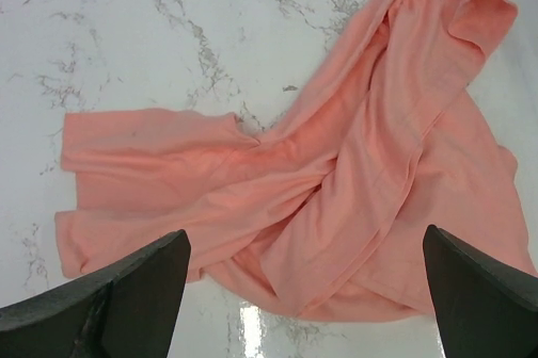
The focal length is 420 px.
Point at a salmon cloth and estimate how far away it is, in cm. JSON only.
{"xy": [306, 214], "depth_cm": 35.7}
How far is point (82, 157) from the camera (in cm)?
40.3
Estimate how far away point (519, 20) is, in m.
0.443
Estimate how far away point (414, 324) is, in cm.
35.6
